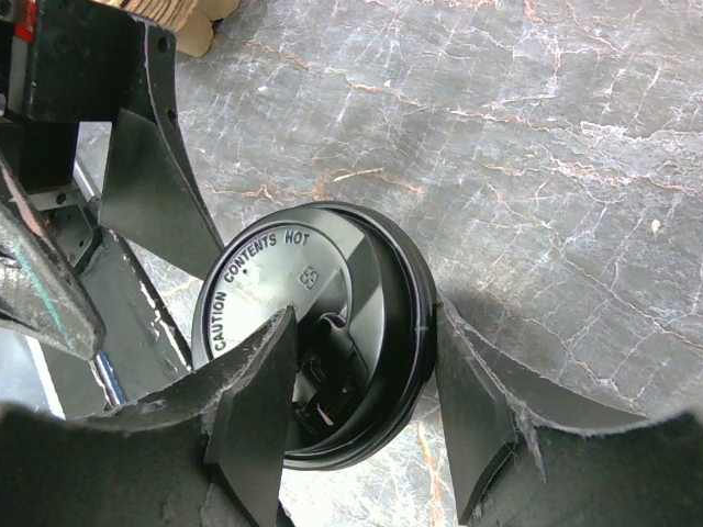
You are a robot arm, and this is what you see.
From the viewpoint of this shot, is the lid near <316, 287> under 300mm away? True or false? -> True
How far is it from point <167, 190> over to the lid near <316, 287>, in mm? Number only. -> 111
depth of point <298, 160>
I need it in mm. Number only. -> 310
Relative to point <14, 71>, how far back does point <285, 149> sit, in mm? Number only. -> 133
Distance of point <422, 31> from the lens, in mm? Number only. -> 283
